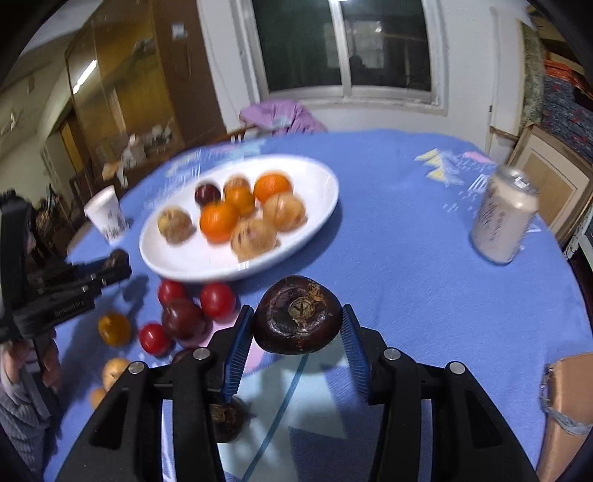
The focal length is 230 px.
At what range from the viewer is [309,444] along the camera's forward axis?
10.6 cm

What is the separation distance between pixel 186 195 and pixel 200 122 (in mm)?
1103

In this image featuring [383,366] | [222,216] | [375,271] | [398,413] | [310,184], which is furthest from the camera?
[310,184]

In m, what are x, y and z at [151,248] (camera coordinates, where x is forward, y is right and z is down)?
(0.232, -0.176, -0.005)

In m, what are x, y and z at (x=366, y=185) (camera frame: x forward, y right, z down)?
(0.306, 0.097, -0.095)

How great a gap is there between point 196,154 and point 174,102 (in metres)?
0.679

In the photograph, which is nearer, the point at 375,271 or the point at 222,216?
the point at 375,271

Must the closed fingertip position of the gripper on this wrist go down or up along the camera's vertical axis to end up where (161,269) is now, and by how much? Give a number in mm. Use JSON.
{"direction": "up", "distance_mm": 21}

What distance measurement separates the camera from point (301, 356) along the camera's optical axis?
0.506 ft

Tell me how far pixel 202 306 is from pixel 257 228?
0.269 ft

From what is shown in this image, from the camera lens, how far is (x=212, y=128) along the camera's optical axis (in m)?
1.206

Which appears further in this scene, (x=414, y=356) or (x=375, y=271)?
(x=375, y=271)

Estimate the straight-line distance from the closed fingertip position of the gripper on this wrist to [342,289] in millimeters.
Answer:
73

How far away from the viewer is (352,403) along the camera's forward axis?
0.405 ft

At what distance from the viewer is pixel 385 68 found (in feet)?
3.027

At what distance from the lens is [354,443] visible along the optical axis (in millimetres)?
102

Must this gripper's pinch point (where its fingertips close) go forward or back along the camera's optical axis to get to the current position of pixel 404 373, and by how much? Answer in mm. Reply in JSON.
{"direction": "back", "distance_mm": 67}

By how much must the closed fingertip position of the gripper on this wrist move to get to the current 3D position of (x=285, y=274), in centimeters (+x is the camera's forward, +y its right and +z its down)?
(8.3, -1.2, -1.7)

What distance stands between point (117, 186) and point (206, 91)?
866mm

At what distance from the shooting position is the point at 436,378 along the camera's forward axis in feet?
0.208

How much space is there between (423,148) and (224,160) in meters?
0.433

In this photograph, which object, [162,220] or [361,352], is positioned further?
[162,220]

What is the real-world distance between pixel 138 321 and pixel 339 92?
1.454m

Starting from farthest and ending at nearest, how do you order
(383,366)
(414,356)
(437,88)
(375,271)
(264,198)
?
(437,88)
(264,198)
(375,271)
(414,356)
(383,366)

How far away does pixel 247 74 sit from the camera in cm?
106.3

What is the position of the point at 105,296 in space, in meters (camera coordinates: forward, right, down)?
(0.223, -0.262, 0.060)

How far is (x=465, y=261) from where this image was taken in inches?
7.40
